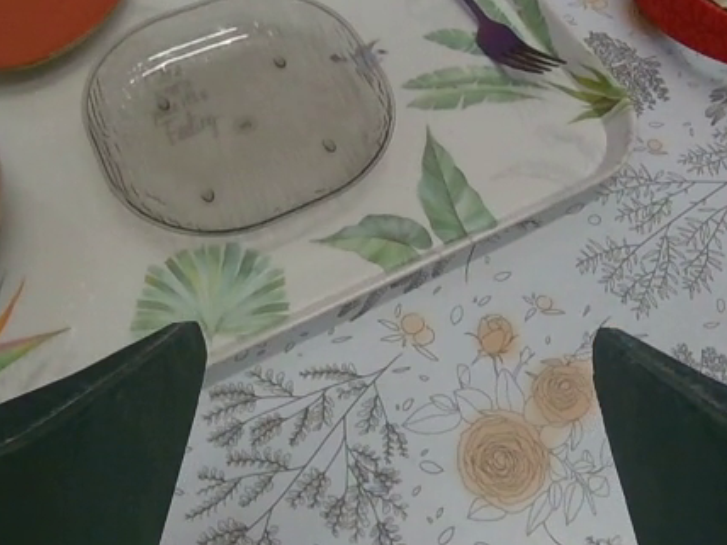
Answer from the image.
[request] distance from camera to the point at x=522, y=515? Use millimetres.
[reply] 274 millimetres.
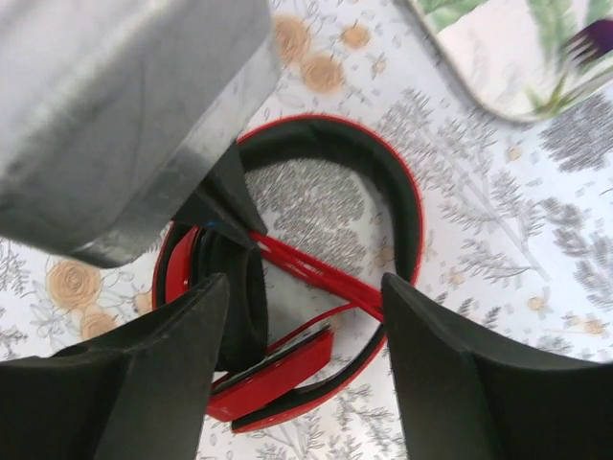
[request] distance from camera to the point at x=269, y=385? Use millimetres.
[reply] 182 millimetres.
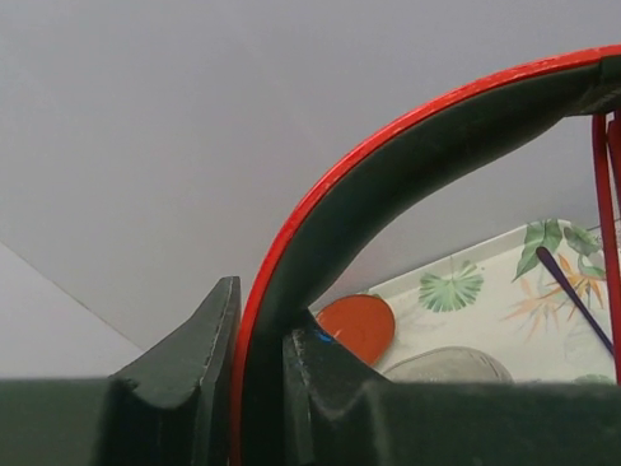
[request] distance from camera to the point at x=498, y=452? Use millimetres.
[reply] 32 millimetres.
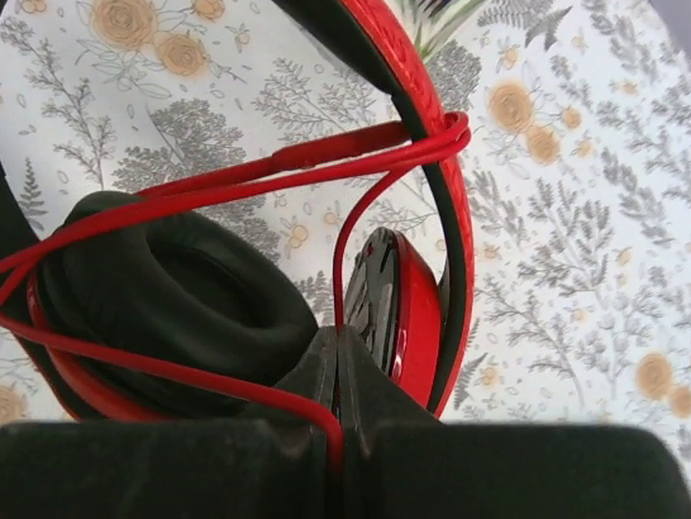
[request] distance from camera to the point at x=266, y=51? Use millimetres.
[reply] 348 millimetres.
